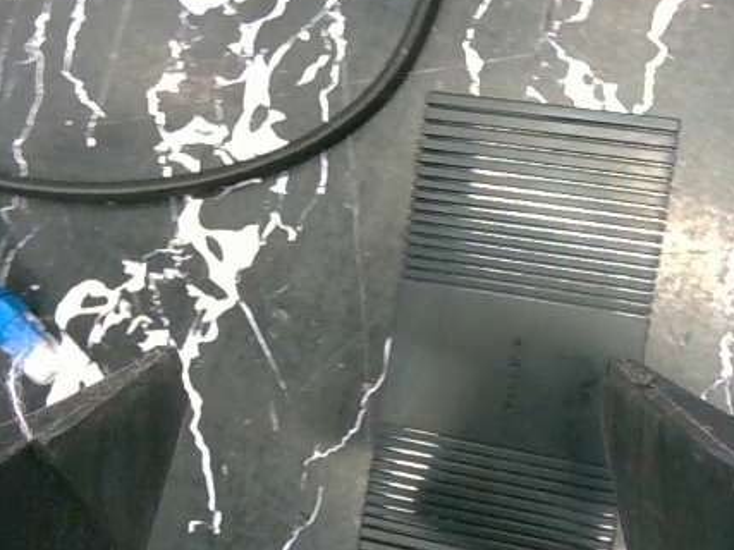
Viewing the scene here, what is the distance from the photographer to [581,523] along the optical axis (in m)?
0.193

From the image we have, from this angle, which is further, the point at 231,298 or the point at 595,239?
the point at 231,298

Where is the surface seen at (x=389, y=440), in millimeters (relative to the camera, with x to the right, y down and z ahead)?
(7, 47, 209)

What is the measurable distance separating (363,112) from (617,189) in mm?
78

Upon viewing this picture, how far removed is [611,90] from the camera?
210mm

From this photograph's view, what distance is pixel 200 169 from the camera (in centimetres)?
24.1

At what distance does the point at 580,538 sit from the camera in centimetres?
19.3

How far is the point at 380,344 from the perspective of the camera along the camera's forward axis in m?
0.226

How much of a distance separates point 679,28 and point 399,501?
0.155 m

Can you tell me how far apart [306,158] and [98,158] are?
0.235 ft

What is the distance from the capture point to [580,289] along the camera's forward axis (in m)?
0.208

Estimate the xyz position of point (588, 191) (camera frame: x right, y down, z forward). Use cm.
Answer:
(6.4, -2.4, 21.0)

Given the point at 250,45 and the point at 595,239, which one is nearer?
the point at 595,239

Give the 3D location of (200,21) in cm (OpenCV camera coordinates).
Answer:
(-5.3, -8.1, 24.3)

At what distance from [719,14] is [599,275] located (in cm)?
8.1

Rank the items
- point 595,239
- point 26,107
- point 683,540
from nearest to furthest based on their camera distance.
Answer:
point 683,540 < point 595,239 < point 26,107

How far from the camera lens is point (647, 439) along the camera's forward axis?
4.50 inches

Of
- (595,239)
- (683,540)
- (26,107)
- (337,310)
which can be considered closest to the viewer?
(683,540)

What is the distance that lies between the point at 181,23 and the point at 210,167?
0.048m

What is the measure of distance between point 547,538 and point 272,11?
0.579 ft

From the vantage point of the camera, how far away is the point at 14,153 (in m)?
0.258

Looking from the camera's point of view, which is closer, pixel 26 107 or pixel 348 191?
pixel 348 191

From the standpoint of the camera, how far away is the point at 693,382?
0.202 m
